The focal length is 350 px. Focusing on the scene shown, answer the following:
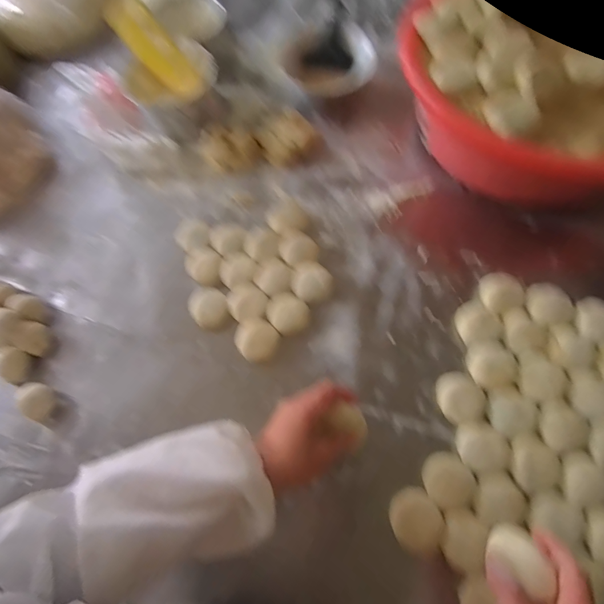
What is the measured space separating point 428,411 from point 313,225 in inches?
12.53

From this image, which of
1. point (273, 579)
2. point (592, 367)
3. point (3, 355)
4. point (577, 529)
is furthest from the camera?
point (273, 579)

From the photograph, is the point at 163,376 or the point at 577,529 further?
the point at 163,376

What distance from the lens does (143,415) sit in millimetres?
477

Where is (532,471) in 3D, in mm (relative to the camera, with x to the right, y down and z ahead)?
(262, 193, 399)

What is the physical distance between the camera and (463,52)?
463 millimetres

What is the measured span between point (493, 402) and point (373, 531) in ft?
1.043

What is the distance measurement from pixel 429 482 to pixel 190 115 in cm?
64.7

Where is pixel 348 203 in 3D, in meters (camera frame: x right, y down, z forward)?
(0.076, -0.160, 0.569)

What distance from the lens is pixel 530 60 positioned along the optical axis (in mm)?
440

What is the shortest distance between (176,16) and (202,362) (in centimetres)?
65.3

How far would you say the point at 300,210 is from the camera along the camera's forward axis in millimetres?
568

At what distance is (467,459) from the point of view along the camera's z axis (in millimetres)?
411

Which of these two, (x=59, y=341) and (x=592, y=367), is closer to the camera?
(x=592, y=367)

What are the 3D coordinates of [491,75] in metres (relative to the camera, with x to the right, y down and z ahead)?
(0.238, -0.285, 0.440)

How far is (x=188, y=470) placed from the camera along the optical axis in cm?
29.5

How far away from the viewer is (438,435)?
43.6cm

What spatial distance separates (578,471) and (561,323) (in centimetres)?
17.7

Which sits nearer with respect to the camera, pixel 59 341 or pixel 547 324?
pixel 547 324

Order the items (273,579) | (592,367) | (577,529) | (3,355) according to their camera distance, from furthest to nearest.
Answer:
(273,579) > (3,355) > (592,367) > (577,529)

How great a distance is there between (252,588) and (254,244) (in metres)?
0.577

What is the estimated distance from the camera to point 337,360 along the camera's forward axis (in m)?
0.479

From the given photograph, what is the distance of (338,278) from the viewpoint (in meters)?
0.521
